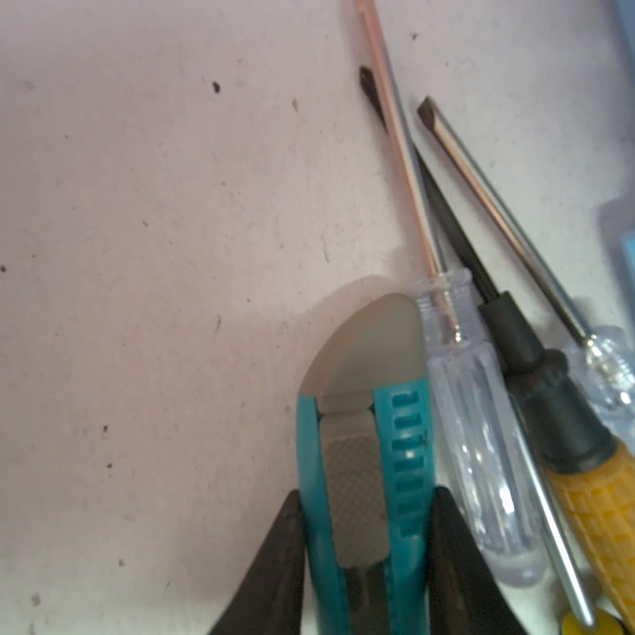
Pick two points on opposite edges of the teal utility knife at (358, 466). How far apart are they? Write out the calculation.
Real span ≈ 3.2 cm
Opposite edges: (298, 470), (433, 463)
Apparent span = √((433 − 298)² + (470 − 463)²) = 135 px
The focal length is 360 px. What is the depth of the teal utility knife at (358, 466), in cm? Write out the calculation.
Depth = focal length × real span / apparent span = 360 × 3.2 / 135 = 8.5 cm
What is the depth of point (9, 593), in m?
0.10
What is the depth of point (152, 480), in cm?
9.8
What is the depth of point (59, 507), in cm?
9.8
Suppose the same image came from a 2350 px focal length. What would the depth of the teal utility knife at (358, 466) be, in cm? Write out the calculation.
Depth = focal length × real span / apparent span = 2350 × 3.2 / 135 = 55.7 cm
